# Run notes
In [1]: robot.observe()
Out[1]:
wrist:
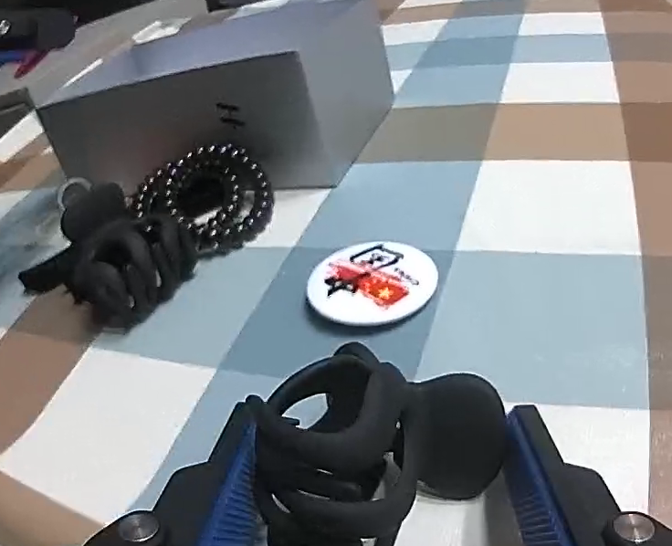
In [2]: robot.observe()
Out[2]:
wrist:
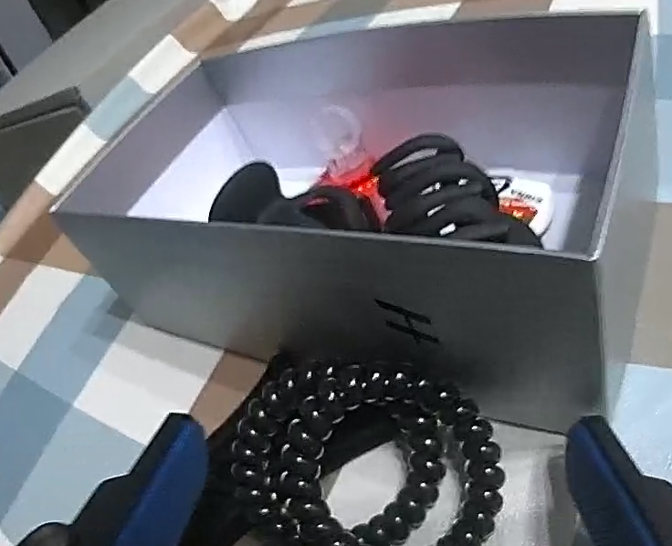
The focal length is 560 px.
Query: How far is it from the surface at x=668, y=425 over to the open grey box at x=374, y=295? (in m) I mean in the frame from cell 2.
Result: 0.078 m
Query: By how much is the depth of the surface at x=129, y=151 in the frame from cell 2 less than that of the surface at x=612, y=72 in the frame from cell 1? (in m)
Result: 0.075 m
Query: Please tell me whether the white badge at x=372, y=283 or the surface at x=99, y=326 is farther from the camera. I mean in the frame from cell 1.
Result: The surface at x=99, y=326
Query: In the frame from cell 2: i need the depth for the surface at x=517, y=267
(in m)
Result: 0.090 m
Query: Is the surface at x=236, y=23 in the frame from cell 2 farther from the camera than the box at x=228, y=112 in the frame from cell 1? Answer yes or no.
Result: Yes
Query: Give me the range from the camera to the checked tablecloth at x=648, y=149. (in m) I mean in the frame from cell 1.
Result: 0.213 m
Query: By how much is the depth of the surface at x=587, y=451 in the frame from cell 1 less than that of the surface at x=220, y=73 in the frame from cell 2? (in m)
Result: 0.108 m
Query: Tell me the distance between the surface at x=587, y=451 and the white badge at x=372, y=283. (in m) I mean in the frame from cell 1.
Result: 0.086 m
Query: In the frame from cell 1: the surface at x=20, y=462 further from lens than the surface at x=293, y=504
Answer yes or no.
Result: Yes
